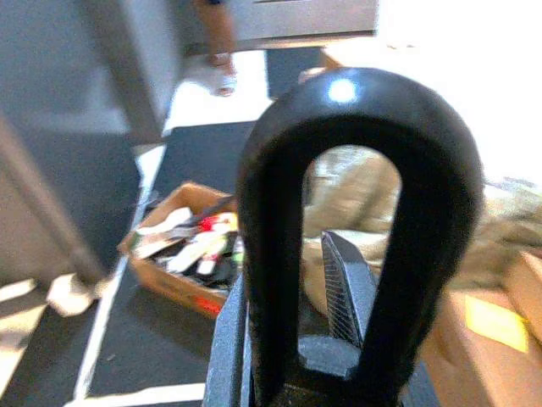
distance from camera to point (414, 64) (centimeters)? Answer in JSON.
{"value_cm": 105.2}
How far from the camera would you say point (514, 165) is (centimeters)? Answer in JSON.
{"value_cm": 72.6}
Estimate the real-world distance between point (514, 165) and point (520, 52). In centimeters, please. Answer in JSON.
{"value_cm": 30.2}
What depth does the camera see point (98, 379) at (centimeters)? Answer in JSON.
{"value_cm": 89.2}
I'm checking: point (520, 52) further than 40 cm from the camera? Answer in JSON.
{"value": true}
